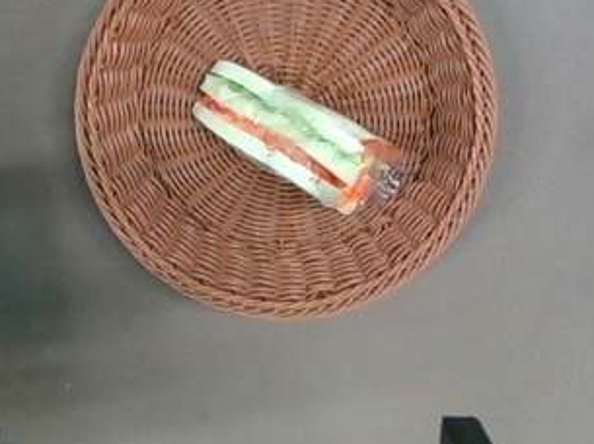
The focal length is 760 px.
Question: Which side, left or right, should the arm veer to deliberately nudge the basket at <164, 234>?
Answer: left

Question: Would lifting the basket at <164, 234> straight up in the picture leave it on the left side of the image?
Answer: yes

